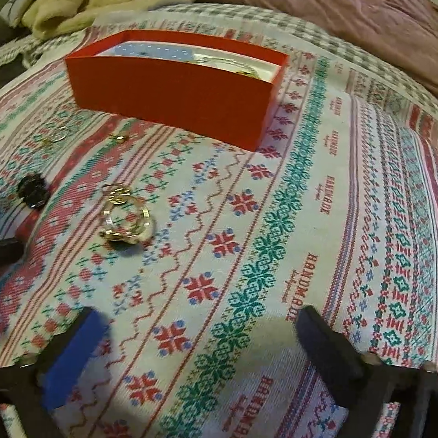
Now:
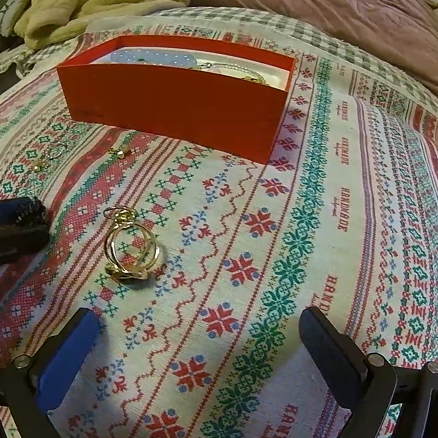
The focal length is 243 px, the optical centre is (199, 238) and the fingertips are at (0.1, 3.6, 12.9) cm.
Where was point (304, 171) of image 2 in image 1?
[290, 159]
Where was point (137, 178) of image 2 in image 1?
[134, 161]
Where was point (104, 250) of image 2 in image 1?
[100, 223]
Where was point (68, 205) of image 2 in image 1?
[68, 182]
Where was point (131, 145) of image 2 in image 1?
[130, 131]
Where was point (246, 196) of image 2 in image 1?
[232, 179]
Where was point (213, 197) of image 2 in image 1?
[201, 178]
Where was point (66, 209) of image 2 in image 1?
[66, 185]
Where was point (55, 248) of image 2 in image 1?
[54, 220]
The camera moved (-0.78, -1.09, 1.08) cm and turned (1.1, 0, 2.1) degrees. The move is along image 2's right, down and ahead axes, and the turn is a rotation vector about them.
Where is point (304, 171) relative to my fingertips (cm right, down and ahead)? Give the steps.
Match in image 1: (290, 159)
Lens distortion: too large to triangulate
Depth by eye ~ 15.6 cm
Right of the camera ~ 7.4 cm
Down from the camera ~ -4.7 cm
From the fingertips = (right, down, depth) - fingertips = (7.4, -4.7, 15.6) - (0.1, 3.6, 12.9) = (7.3, -8.3, 2.7) cm
If I closed now, would that point be between the fingertips? no
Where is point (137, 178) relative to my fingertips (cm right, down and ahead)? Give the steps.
Match in image 1: (134, 161)
Lens distortion: small
With the camera's turn undone = (134, 161) rotated by (-1.1, 0, -2.1) degrees = (132, 169)
Shift in y = 169 - 178 = -9 px, too small to triangulate
Depth by eye ~ 14.9 cm
Right of the camera ~ -4.0 cm
Down from the camera ~ -3.8 cm
From the fingertips = (right, down, depth) - fingertips = (-4.0, -3.8, 14.9) - (0.1, 3.6, 12.9) = (-4.1, -7.4, 2.0) cm
If I closed now, would that point be between the fingertips? no
